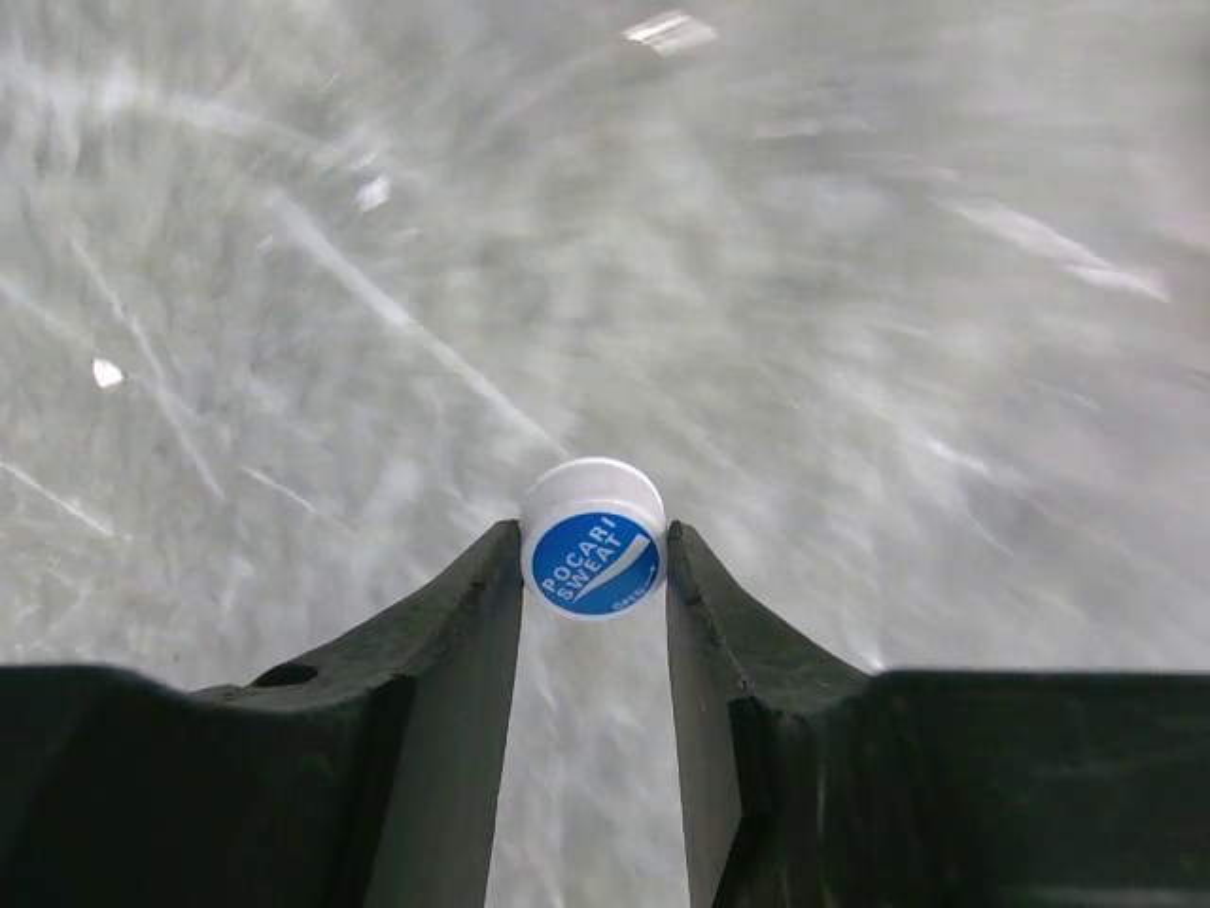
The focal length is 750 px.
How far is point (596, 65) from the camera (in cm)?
24.1
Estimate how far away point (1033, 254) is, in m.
0.294
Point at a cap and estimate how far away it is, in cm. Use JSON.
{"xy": [594, 530], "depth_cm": 13.5}
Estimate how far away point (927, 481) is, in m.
0.319
